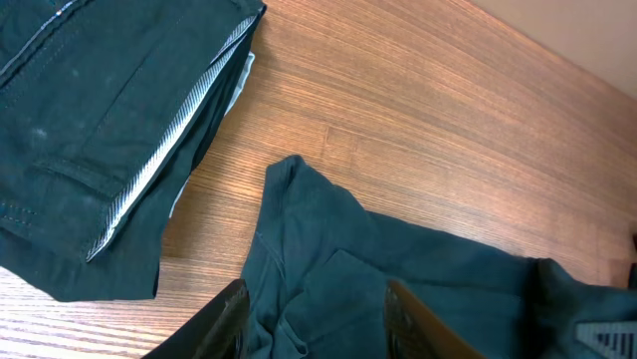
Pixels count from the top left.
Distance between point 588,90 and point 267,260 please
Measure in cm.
64.3 cm

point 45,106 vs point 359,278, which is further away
Point 359,278

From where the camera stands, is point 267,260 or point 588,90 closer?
Point 267,260

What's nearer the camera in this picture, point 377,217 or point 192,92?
Point 192,92

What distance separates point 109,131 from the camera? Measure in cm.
20.6 cm

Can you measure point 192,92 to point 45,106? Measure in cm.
8.6 cm

